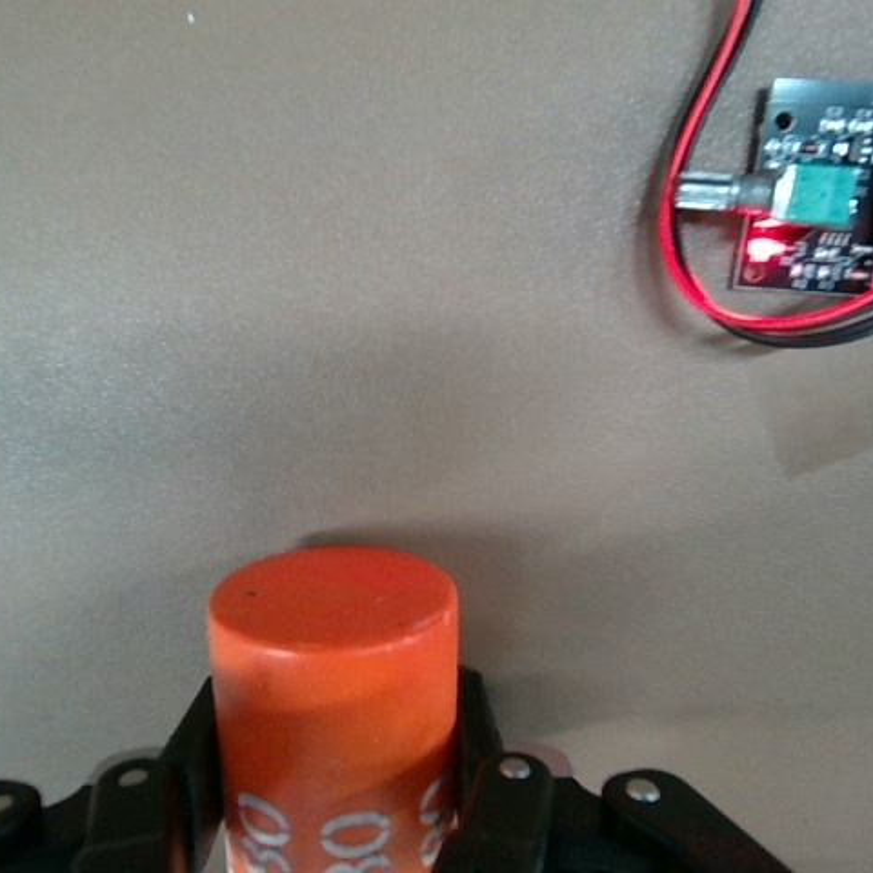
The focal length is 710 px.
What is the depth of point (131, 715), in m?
0.166
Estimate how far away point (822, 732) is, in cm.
15.0
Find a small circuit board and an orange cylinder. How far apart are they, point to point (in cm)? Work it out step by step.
Small circuit board: at (830, 131), depth ≈ 11.9 cm
Orange cylinder: at (333, 641), depth ≈ 11.4 cm
Offset in the image plane ≈ 11.9 cm
Depth offset = 11.9 − 11.4 = 0.5 cm
Total distance = √(offset in the image plane² + depth offset²) = √(11.9² + 0.5²) = 11.9 cm
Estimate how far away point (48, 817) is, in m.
0.111
